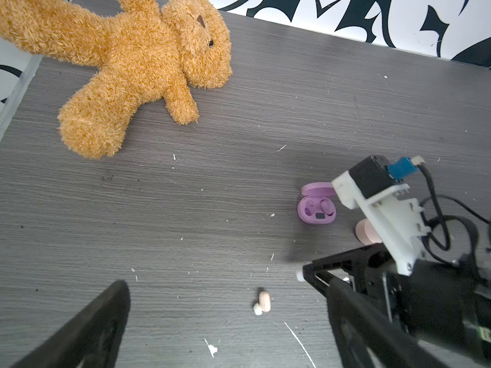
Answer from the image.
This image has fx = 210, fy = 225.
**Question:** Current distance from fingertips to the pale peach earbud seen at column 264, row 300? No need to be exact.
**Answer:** 20cm

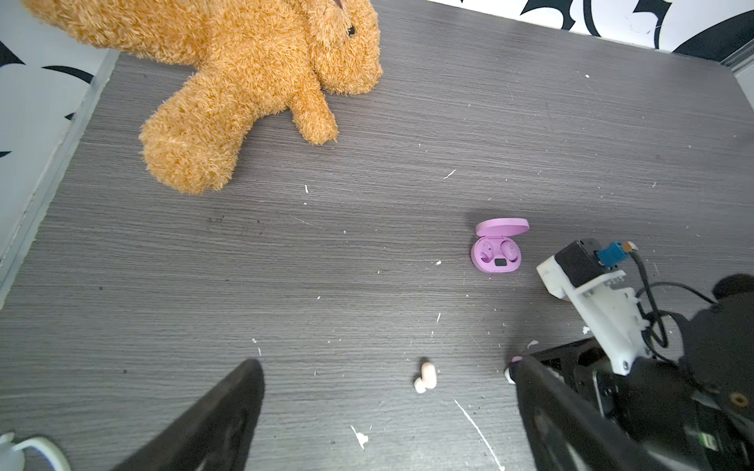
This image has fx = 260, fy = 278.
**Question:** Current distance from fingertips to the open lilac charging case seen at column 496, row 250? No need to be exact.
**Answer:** 26cm

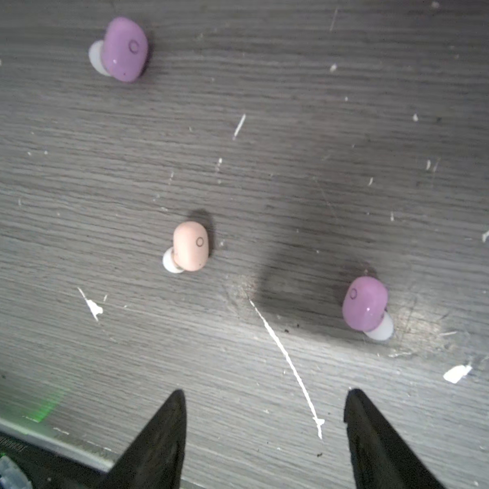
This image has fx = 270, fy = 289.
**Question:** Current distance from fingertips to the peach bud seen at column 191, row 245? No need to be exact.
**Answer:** 7cm

